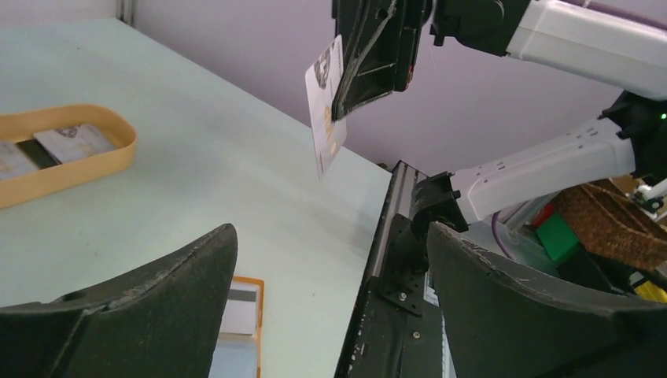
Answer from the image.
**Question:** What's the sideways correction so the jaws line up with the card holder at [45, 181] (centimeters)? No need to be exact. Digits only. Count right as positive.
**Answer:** -31

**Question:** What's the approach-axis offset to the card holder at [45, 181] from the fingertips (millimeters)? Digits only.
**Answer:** 153

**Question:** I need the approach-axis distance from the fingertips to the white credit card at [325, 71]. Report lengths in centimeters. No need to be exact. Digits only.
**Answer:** 11

